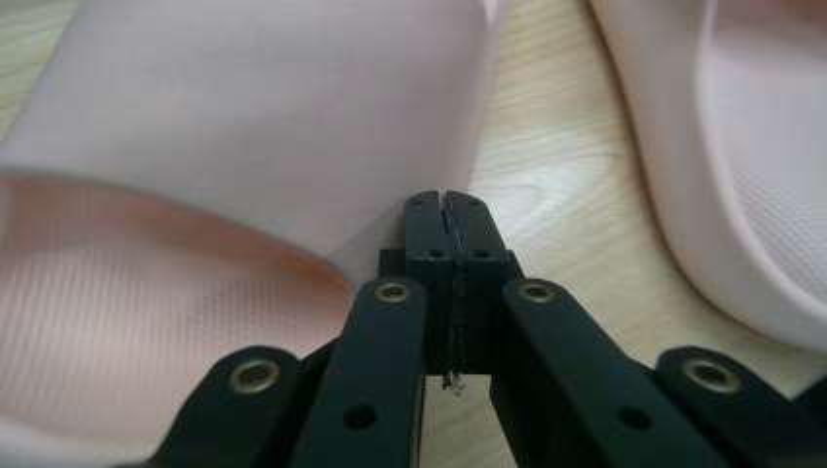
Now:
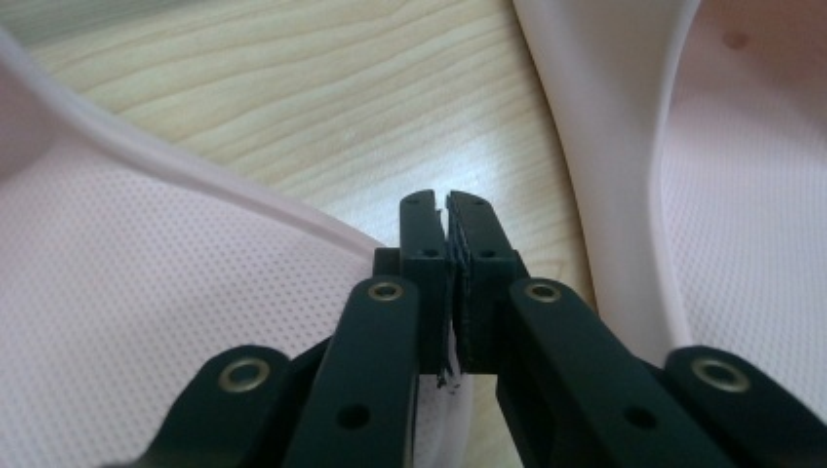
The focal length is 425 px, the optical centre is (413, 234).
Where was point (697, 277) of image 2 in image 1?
[739, 145]
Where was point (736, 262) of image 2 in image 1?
[773, 137]
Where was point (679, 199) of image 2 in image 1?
[722, 90]
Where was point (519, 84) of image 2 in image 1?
[578, 23]
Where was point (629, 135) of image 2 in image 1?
[678, 40]
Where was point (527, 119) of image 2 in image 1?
[585, 49]
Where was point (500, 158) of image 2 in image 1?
[563, 76]
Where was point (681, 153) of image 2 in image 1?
[723, 60]
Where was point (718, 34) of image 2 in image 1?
out of view
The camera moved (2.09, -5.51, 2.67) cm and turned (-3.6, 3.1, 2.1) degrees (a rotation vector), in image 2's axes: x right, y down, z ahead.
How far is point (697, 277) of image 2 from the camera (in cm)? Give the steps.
In image 1: (739, 145)
Lens distortion: small
Without the rotation = (739, 145) rotated by (3.6, -3.1, -2.1) degrees = (705, 109)
Shift in y = 109 - 277 = -168 px
Pixels from centre = 109 - 234 = -125 px
Depth = (focal length · move down - pixels from centre · move ahead) / shift = (425 · (-5.51) - (-125) · 2.67) / (-168) = (-2341.75 - (-333.75)) / (-168) = -2008 / (-168) = 12.0 cm
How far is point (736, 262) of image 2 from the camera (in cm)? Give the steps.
In image 1: (773, 137)
Lens distortion: small
Without the rotation = (773, 137) rotated by (3.6, -3.1, -2.1) degrees = (737, 101)
Shift in y = 101 - 262 = -161 px
Pixels from centre = 101 - 234 = -133 px
Depth = (focal length · move down - pixels from centre · move ahead) / shift = (425 · (-5.51) - (-133) · 2.67) / (-161) = (-2341.75 - (-355.11)) / (-161) = -1986.64 / (-161) = 12.3 cm
